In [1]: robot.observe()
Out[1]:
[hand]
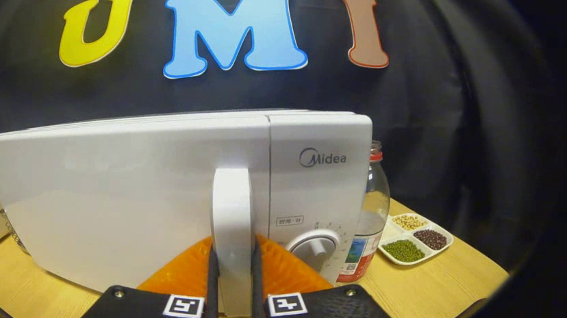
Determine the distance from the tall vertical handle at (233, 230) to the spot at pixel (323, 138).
7.9 cm

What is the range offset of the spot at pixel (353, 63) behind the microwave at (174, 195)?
38.6 cm

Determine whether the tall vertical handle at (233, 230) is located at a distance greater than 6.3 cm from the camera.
yes

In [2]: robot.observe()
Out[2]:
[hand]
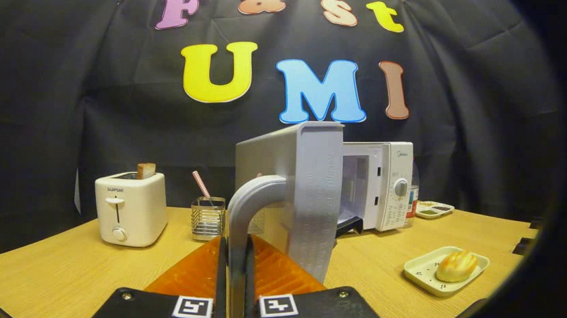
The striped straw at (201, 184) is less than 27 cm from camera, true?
no

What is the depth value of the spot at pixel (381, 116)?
86.3 cm

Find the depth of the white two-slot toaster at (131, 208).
35.8 cm

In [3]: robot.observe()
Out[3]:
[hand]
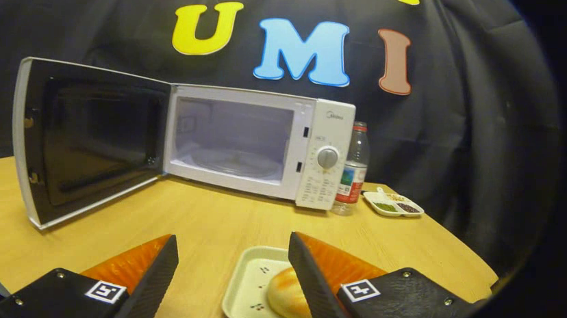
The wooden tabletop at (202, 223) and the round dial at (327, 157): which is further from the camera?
the round dial

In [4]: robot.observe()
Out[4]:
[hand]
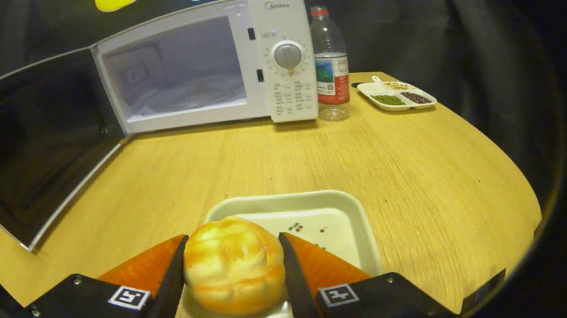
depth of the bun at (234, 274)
10.1 cm

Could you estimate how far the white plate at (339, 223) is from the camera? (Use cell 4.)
20.1 cm

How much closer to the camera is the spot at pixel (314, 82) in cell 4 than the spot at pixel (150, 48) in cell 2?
40.2 cm

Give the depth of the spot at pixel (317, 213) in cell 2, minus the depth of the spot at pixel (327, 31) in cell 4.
-17.6 cm

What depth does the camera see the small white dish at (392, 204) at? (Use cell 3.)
52.8 cm

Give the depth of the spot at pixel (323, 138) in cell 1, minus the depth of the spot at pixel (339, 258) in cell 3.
2.3 cm

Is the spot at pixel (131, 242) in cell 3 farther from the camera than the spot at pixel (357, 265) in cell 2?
no

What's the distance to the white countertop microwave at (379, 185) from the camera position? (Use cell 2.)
50.7 cm

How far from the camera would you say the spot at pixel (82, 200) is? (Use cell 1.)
11.1 cm

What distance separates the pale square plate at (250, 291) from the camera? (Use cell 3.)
19.5 cm

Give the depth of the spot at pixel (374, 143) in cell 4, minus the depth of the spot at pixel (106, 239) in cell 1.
20.9 cm

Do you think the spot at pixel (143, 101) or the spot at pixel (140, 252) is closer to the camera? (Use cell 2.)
the spot at pixel (140, 252)

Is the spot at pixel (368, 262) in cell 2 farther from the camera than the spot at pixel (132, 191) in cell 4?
yes

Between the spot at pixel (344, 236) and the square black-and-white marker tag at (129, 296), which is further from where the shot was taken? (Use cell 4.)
the spot at pixel (344, 236)

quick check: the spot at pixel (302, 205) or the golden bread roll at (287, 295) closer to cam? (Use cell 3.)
the golden bread roll at (287, 295)

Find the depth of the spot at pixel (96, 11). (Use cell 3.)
56.6 cm

